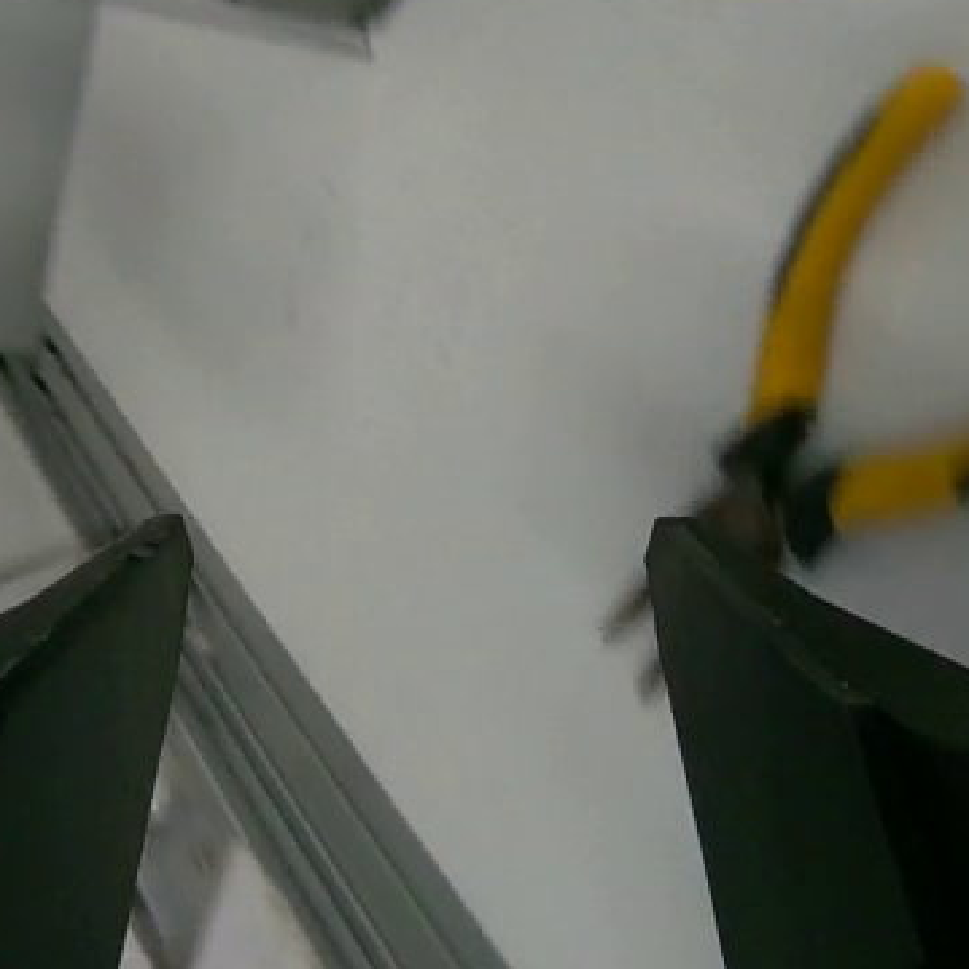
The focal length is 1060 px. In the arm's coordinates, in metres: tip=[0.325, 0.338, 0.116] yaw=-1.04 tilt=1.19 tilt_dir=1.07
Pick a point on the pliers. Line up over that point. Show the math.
Pliers: pixel (806, 488)
Going straight down, the gripper lands at: (850, 511)
Error right in the picture ≈ -0.010 m
Error up in the picture ≈ 0.004 m
Picture right, in the arm's axes = (cos(yaw), sin(yaw)) = (cos(-1.04), sin(-1.04)) = (0.506, -0.862)
Picture up, in the arm's axes = (-sin(yaw), cos(yaw)) = (0.862, 0.506)
Move = error right × picture right + error up × picture up = -0.010 × (0.506, -0.862) + 0.004 × (0.862, 0.506) = (-0.002, 0.011) m
New position = tip + move = (0.325, 0.338) + (-0.002, 0.011) = (0.323, 0.349) m
Length of the move = √((-0.002)² + 0.011²) = 0.011 m
Lined up before moving (within 0.02 m)? 0.011 < 0.02, so yes
